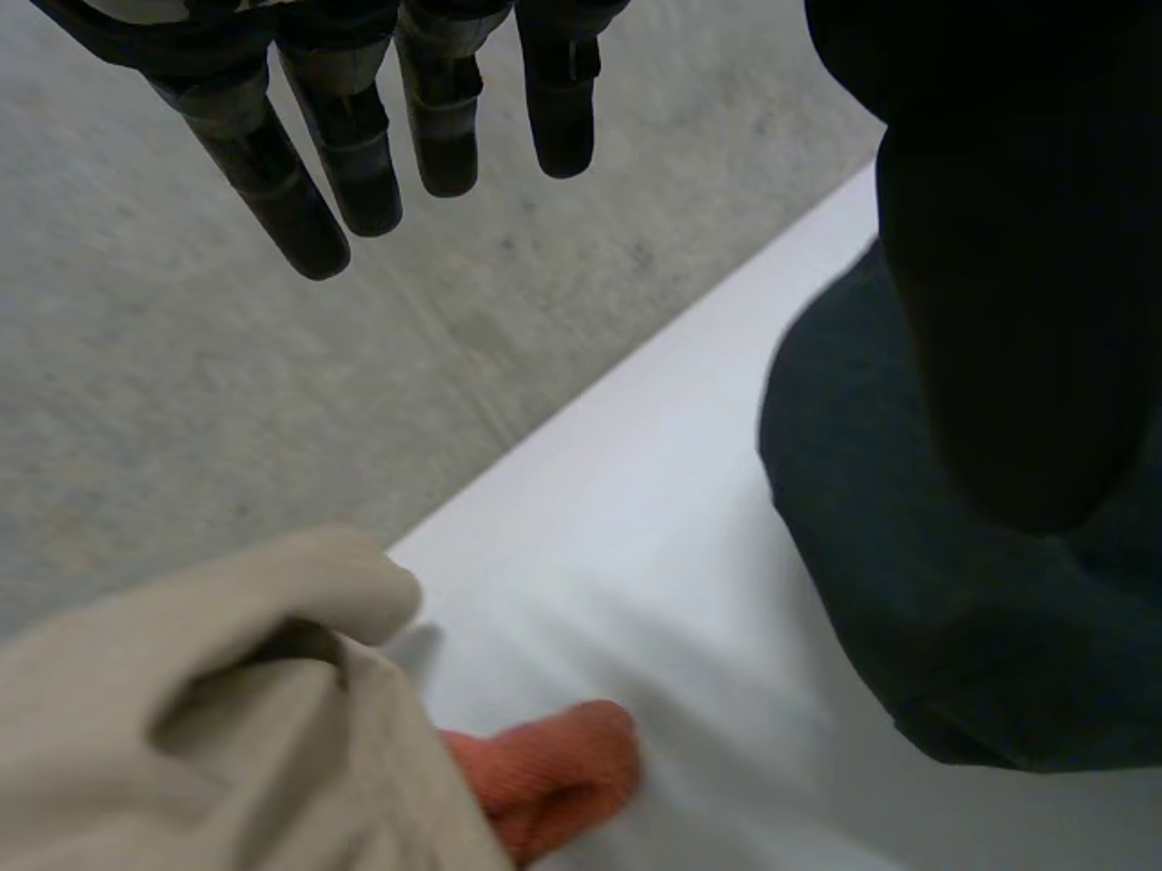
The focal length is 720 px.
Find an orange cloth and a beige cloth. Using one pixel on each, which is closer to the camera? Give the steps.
Orange cloth: at (554, 772), depth ≈ 23.8 cm
Beige cloth: at (202, 728), depth ≈ 21.0 cm
Depths: 21.0 < 23.8
Answer: beige cloth
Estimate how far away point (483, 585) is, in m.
0.439
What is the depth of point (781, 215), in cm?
76.6
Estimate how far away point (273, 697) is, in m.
0.235
